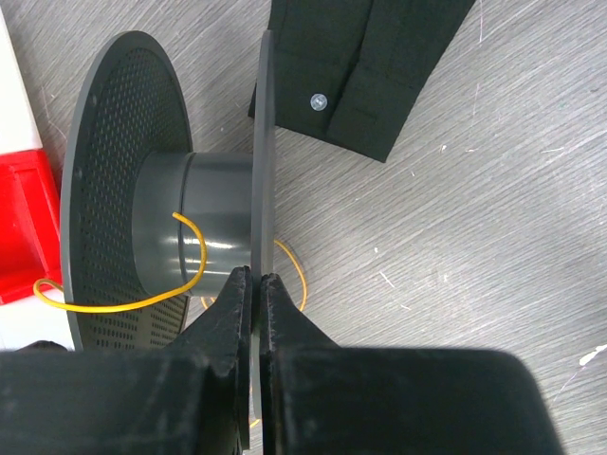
Prompt: what is distance of the spot at (107, 173) to the camera
I need it in inches. Reply in plain English.
Response: 6.2 in from the camera.

Prompt: What's the z-distance of the spot at (369, 155) from the camera? I need it in inches. Reply in plain English.
Response: I'd say 11.8 in.

Prompt: Is it the spot at (346, 68) or the spot at (139, 274) that's closer to the camera? Reply in plain English.
Response: The spot at (139, 274), it seems.

Prompt: camera distance: the spot at (359, 272) less than the spot at (126, 70)? Write 1 for yes and 0 for no.
Response: 0

Prompt: Work out how far the spot at (139, 274) is from the spot at (43, 74). I need it in inches. Reply in plain English.
Response: It's about 11.0 in.

Prompt: How far back from the lens is the spot at (43, 74)? I need it in inches. Reply in plain English.
Response: Close to 13.7 in.

